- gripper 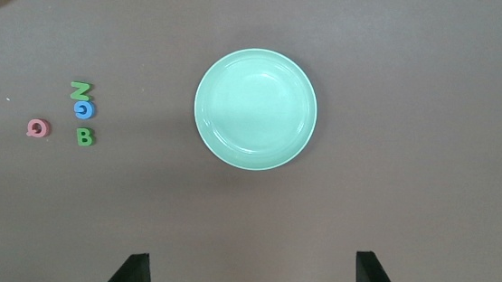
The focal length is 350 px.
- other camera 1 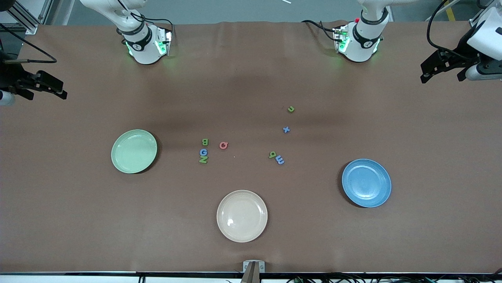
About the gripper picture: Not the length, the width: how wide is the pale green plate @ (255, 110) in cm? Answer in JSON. {"answer_cm": 20}
